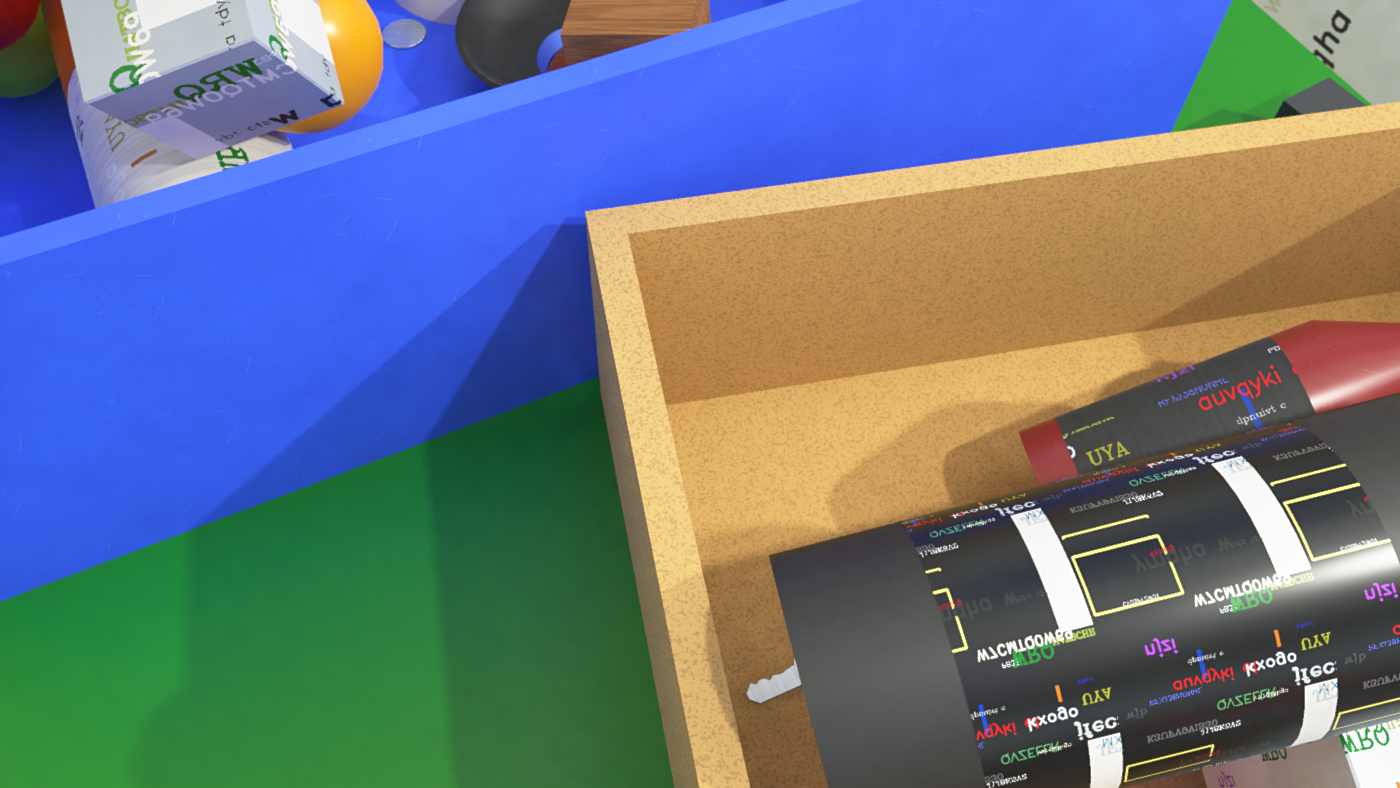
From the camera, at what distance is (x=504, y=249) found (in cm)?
45.5

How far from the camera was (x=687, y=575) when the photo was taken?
0.36 meters

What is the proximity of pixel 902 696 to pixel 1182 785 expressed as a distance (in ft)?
0.65

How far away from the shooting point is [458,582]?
49.1cm

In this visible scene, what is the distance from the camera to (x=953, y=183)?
456 mm

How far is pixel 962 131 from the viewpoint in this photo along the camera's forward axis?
0.53m

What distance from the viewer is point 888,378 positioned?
1.798ft

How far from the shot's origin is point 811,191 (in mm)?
452

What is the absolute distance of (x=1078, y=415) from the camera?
1.540 ft

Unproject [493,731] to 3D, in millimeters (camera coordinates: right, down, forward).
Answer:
(-78, 128, 457)

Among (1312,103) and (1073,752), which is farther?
(1312,103)

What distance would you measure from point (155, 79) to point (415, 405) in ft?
0.52

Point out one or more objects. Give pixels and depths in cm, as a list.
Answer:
- coin (404, 34): 67.0 cm

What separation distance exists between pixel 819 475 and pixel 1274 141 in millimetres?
224

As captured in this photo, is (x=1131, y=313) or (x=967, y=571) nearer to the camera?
(x=967, y=571)

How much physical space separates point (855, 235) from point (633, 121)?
97mm

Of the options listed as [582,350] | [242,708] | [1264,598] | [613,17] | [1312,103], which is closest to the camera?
[1264,598]

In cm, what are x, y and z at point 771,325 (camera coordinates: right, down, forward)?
(3.0, -2.9, 50.3)
